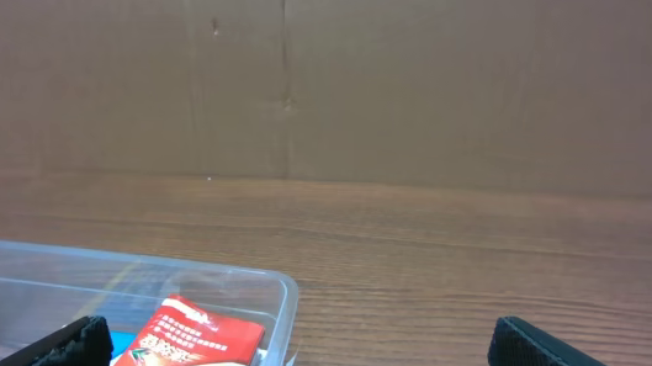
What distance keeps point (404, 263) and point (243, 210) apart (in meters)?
0.232

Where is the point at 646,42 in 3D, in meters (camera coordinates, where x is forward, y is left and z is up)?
(0.533, -0.398, 0.175)

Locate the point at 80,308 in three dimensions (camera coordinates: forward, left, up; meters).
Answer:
(0.294, 0.192, -0.098)

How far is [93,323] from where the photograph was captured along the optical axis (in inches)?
3.35

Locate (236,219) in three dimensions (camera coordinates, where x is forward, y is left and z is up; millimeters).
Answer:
(523, 120, -49)

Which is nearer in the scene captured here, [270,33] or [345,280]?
[345,280]

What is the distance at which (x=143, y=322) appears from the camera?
11.31 inches

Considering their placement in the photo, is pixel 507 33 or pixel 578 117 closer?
pixel 507 33

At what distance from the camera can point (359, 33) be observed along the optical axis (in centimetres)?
55.2

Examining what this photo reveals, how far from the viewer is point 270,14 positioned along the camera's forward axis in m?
0.549

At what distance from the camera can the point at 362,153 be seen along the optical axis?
2.035 ft

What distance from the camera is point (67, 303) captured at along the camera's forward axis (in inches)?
11.60

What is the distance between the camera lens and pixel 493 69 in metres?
0.559

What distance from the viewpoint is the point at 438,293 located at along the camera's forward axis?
0.399m

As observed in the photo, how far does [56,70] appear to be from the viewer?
60.2 cm

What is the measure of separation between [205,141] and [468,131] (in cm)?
40.1

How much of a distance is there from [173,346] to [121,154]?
0.516 metres

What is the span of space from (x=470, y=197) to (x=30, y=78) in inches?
28.03

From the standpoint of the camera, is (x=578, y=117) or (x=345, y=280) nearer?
(x=345, y=280)

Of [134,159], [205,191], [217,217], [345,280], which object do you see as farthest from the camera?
[134,159]

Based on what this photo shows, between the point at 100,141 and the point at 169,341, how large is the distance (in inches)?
20.87

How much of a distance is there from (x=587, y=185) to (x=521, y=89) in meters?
0.182

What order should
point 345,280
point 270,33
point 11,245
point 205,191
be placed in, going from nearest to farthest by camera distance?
point 11,245, point 345,280, point 270,33, point 205,191
